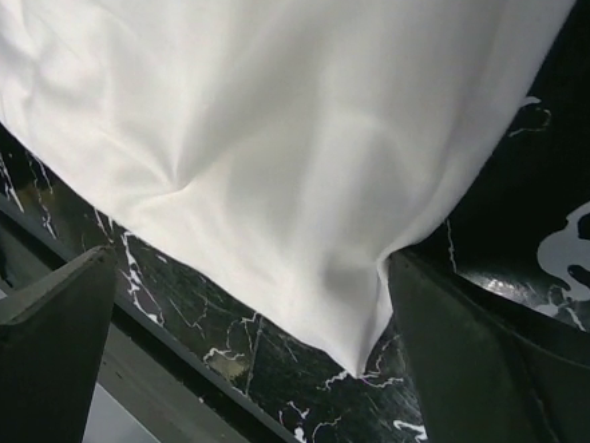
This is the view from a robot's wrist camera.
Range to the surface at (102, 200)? ~7.7 inches
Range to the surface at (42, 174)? ~11.1 inches
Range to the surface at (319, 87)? ~4.6 inches
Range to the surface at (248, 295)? ~7.2 inches
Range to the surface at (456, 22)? ~3.6 inches
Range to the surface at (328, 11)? ~4.0 inches
